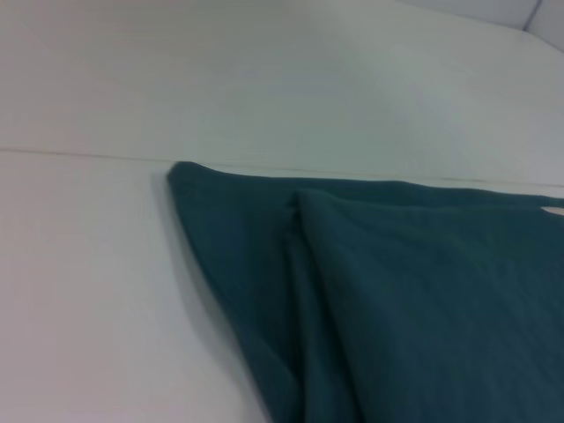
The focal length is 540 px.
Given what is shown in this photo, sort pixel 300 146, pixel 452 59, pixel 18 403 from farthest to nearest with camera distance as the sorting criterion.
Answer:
pixel 452 59, pixel 300 146, pixel 18 403

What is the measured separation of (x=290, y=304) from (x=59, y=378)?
0.370ft

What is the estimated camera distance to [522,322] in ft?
1.037

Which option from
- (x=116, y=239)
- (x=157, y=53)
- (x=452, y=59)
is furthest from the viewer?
(x=452, y=59)

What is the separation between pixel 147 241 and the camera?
0.288 m

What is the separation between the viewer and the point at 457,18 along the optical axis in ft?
3.303

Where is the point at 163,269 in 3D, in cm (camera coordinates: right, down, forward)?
(-5.8, 2.8, 27.5)

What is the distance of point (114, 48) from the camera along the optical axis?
0.477 metres

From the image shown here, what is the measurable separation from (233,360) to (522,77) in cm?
72.5

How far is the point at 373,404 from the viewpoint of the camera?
23.7cm

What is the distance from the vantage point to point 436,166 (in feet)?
1.531

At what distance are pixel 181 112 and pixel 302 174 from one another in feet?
0.359

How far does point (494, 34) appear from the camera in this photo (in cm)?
99.1

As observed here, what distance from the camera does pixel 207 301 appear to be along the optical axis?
0.265 m

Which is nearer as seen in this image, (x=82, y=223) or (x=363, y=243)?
(x=82, y=223)

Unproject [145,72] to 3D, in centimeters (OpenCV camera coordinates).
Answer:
(-11.0, -12.1, 45.7)

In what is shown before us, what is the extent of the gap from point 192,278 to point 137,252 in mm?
33

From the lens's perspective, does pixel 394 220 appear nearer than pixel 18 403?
No

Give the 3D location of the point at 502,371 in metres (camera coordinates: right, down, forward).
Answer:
(0.114, 0.079, 0.274)

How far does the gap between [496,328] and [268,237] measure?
13.8 cm

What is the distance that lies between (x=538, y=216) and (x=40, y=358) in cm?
38.3

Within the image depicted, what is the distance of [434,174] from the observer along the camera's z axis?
452 mm

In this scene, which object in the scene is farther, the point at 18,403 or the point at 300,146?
the point at 300,146
